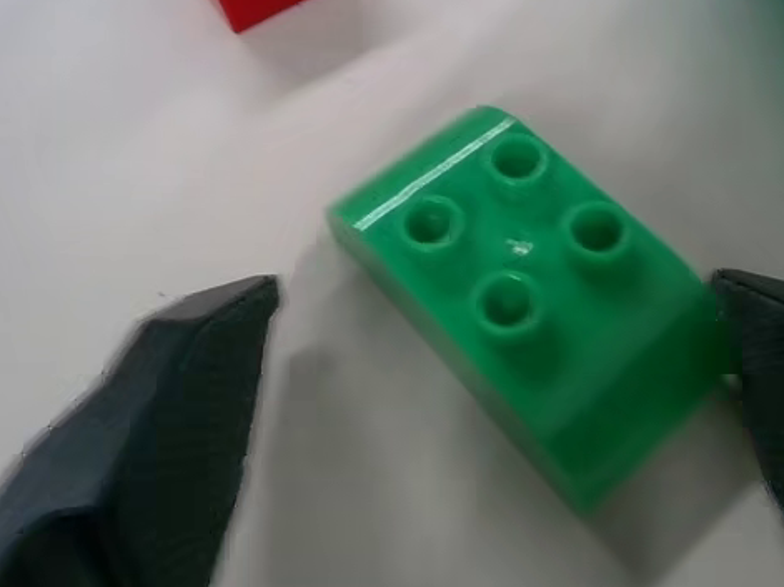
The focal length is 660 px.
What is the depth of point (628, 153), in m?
0.122
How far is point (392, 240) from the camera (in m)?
0.098
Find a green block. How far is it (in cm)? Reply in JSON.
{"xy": [570, 320], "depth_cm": 8.9}
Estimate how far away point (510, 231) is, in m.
0.096
